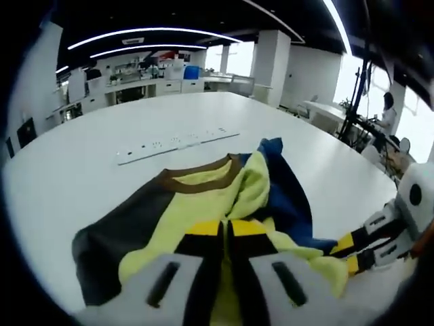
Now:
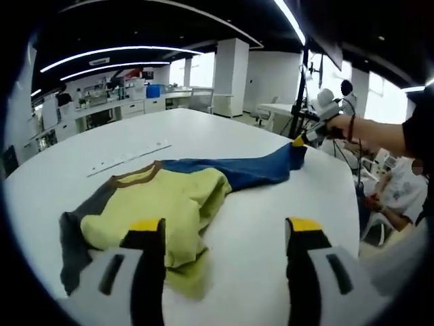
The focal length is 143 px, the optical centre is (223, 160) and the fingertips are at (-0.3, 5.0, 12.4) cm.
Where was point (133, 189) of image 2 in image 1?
[207, 199]
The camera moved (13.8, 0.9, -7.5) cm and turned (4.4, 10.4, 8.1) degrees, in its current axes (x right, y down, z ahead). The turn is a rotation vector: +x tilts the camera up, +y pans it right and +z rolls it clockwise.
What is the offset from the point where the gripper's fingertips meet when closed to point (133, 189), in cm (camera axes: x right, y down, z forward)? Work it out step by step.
Match in image 1: (207, 199)
Lens distortion: too large to triangulate
Depth by eye ~ 24.7 cm
Right of the camera ~ -18.3 cm
Down from the camera ~ 6.0 cm
From the fingertips = (right, down, depth) - fingertips = (-18.3, 6.0, 24.7) - (-0.3, 5.0, 12.4) = (-18.0, 1.0, 12.3) cm
Would the fingertips close on that exact spot? no
